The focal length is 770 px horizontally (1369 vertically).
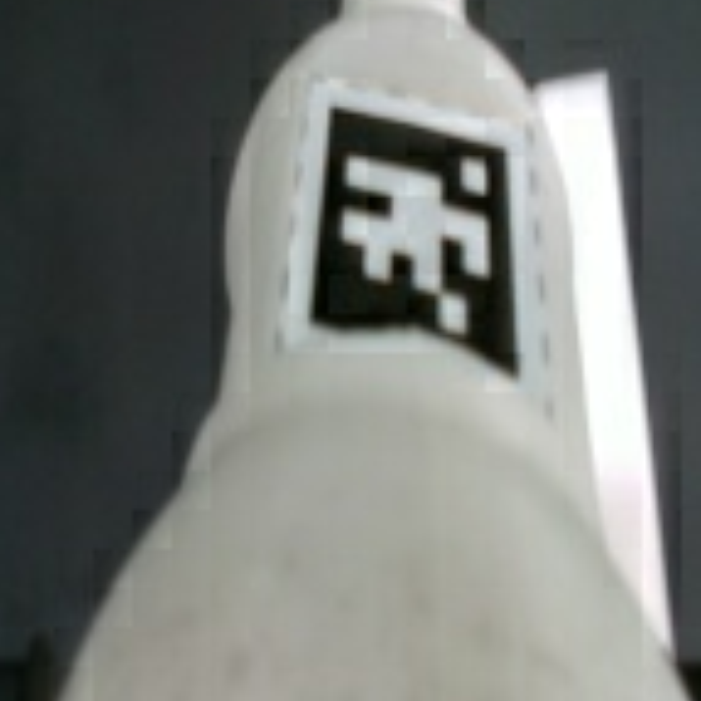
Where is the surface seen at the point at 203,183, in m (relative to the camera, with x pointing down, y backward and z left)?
(-0.024, -0.199, 0.038)

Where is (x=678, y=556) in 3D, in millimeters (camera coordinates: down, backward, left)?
(34, -241, -98)

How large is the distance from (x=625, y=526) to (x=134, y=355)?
0.123 metres

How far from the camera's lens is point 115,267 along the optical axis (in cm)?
18.9

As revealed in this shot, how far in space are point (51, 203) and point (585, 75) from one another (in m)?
0.159

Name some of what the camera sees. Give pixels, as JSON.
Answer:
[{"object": "bulb", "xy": [370, 502]}]

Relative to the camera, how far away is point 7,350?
0.589ft

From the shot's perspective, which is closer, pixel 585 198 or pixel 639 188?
pixel 585 198

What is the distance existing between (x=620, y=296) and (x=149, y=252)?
0.391 feet

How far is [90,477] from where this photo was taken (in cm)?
18.4

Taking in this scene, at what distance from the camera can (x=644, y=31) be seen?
25.2 cm

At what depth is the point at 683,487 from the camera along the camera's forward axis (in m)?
0.244

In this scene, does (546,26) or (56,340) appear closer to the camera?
(56,340)

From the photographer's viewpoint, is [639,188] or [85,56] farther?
[639,188]

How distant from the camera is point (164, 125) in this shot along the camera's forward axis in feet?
0.644

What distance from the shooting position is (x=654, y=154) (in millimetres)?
249

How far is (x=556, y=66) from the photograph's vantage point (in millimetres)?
239

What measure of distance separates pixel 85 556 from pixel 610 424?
0.424 feet
